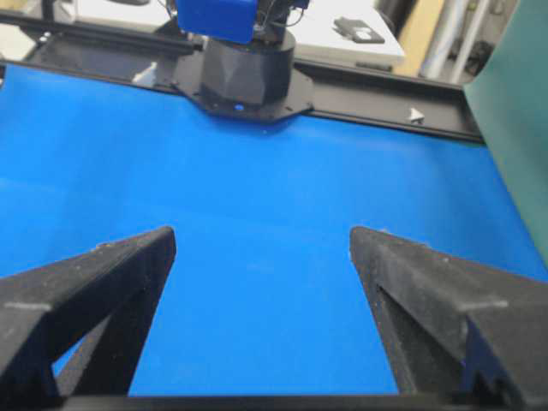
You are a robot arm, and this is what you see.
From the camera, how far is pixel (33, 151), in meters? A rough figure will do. I'd say 0.60 meters.
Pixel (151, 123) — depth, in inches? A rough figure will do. Close to 28 inches.
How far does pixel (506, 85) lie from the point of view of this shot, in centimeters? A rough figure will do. The depth is 80 centimeters.
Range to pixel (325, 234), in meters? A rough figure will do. It's about 0.60 meters away.
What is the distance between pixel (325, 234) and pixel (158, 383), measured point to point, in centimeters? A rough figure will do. 25 centimeters
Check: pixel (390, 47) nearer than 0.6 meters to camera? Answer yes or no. No
